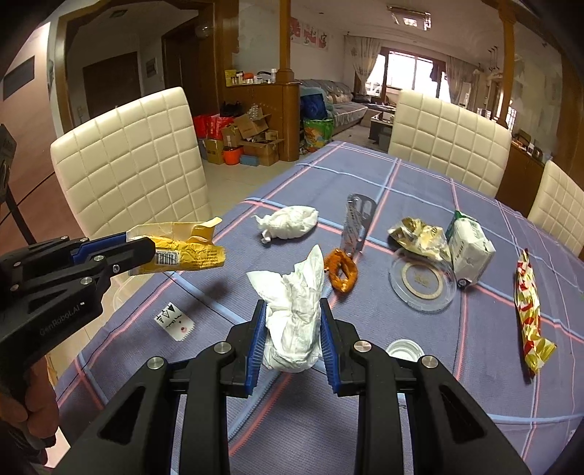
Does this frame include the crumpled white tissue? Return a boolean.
True
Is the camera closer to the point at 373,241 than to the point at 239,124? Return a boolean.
True
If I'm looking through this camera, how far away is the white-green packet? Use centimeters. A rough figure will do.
19 cm.
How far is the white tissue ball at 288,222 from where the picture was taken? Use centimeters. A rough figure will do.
25 cm.
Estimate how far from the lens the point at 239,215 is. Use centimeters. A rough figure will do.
31 cm.
